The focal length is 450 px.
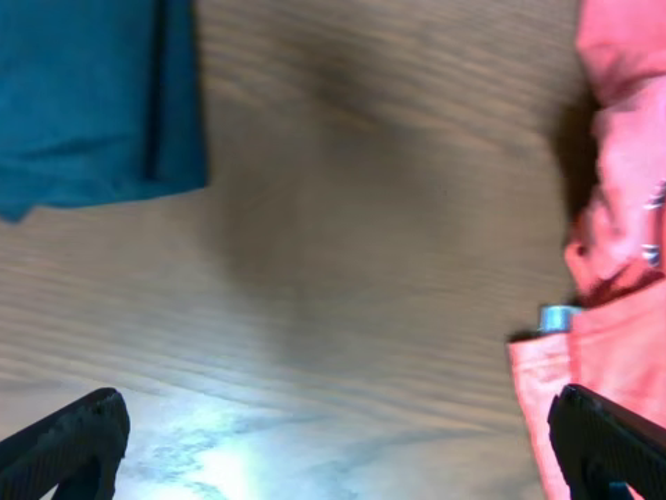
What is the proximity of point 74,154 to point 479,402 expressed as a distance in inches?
10.40

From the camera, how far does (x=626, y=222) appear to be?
0.281m

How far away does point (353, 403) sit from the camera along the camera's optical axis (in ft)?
0.888

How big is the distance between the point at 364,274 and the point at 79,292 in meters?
0.165

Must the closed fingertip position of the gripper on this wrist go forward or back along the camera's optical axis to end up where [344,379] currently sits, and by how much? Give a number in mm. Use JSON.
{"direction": "forward", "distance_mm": 176}

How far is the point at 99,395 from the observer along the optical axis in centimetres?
8.8

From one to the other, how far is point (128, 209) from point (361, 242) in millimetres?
140

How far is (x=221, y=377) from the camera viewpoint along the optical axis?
0.859ft

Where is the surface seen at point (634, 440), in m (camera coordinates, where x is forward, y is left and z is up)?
(0.069, -0.048, -0.030)

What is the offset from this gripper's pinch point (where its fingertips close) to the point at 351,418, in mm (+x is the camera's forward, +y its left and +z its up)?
(174, -11, -67)

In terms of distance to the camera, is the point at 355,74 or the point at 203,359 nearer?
the point at 203,359

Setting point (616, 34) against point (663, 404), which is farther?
point (616, 34)

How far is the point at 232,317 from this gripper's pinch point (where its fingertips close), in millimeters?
182

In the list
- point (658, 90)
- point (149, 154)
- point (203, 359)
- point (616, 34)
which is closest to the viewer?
point (149, 154)

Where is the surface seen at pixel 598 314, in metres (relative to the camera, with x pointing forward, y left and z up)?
(0.282, -0.169, -0.041)

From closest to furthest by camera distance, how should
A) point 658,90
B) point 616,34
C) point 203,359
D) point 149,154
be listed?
point 149,154 < point 203,359 < point 658,90 < point 616,34

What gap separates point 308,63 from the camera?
29.1cm

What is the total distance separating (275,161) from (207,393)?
0.471 ft

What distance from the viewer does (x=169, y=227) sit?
267 mm

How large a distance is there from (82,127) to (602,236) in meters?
0.302

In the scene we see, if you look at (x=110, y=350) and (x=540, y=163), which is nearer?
(x=110, y=350)

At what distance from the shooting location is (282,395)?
10.45 inches

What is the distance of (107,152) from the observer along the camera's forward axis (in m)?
0.209

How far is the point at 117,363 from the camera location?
255 millimetres

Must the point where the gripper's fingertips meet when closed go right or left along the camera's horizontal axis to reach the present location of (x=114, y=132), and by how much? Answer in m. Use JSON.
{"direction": "left", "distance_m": 0.101}

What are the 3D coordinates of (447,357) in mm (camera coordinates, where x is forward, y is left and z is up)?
(282, -72, -68)

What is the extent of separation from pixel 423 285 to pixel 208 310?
132 mm
